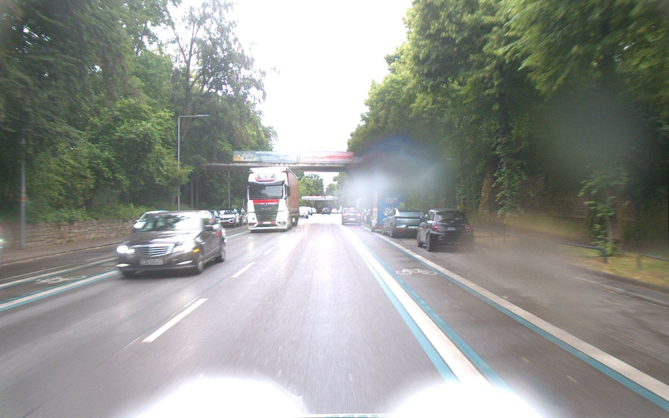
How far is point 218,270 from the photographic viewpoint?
13.8m

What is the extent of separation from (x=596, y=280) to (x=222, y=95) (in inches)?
1724

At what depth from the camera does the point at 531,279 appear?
1256 cm

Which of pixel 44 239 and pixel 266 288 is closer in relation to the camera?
pixel 266 288

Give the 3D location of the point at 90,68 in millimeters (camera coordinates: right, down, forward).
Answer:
(-9855, -5169, 22224)

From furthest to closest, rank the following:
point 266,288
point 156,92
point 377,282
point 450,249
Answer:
point 156,92 > point 450,249 > point 377,282 > point 266,288

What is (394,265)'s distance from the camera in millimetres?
15352

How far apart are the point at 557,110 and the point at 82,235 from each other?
22.1 m

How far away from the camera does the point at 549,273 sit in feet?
45.6

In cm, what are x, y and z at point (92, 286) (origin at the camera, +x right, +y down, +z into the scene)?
(-516, 160, 1170)

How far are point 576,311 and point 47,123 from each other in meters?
16.2

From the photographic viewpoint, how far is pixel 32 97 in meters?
16.8

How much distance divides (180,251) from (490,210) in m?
33.1

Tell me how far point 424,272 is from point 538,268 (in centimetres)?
343

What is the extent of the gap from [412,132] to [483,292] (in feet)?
83.7

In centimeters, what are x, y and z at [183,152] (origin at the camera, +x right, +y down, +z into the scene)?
(-1295, -420, 4660)

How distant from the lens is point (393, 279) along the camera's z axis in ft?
39.9

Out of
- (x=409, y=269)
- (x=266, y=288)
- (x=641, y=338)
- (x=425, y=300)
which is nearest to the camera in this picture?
(x=641, y=338)

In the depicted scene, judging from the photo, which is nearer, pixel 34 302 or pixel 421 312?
pixel 421 312

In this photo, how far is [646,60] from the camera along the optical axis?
44.8ft

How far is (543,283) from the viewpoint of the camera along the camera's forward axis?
39.3 ft

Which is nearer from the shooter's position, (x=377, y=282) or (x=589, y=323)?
(x=589, y=323)

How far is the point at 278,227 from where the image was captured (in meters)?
35.8
